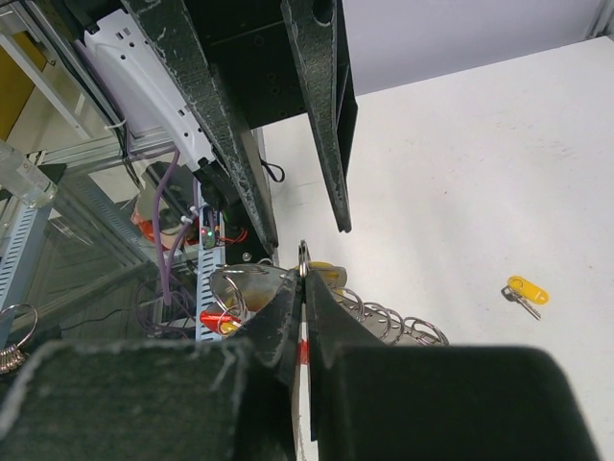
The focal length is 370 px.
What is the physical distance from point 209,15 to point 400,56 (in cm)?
71.5

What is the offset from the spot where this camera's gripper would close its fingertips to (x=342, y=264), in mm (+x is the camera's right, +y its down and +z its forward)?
(49, 27, 383)

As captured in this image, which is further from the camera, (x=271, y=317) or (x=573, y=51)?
(x=573, y=51)

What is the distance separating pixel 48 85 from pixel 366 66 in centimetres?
173.2

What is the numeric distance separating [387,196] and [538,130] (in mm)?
284

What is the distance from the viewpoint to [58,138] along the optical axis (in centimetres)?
223.6

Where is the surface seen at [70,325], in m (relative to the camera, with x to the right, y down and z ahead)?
(-0.491, 0.190, 0.764)

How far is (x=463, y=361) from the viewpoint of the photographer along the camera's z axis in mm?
33

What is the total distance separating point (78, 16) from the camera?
0.40 meters

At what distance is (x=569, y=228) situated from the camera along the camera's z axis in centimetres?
50.5

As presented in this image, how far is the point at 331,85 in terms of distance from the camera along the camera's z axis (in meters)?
0.14

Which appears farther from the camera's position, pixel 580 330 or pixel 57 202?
pixel 57 202

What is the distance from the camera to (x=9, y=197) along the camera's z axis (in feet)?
2.49

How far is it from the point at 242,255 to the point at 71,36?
0.34 metres

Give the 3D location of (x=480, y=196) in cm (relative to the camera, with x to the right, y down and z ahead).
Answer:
(25.9, -5.5, 56.0)

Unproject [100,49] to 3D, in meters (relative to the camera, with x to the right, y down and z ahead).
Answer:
(-0.235, -0.207, 0.416)

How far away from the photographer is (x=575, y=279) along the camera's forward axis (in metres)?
0.46

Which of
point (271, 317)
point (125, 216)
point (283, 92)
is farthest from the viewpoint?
point (125, 216)

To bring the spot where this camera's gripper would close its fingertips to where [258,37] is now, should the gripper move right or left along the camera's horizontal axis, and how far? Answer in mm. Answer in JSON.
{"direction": "left", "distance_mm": 20}

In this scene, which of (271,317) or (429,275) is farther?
(429,275)

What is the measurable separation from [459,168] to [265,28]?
0.52 m

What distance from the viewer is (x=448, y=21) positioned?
718mm

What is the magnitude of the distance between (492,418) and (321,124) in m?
0.12

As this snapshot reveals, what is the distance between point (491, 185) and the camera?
56.7 cm

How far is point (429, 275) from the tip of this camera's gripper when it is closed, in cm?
39.0

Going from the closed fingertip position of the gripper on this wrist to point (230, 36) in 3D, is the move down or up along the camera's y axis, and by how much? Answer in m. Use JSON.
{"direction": "up", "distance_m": 0.098}

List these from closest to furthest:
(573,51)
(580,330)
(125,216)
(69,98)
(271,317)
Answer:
(271,317) → (580,330) → (573,51) → (125,216) → (69,98)
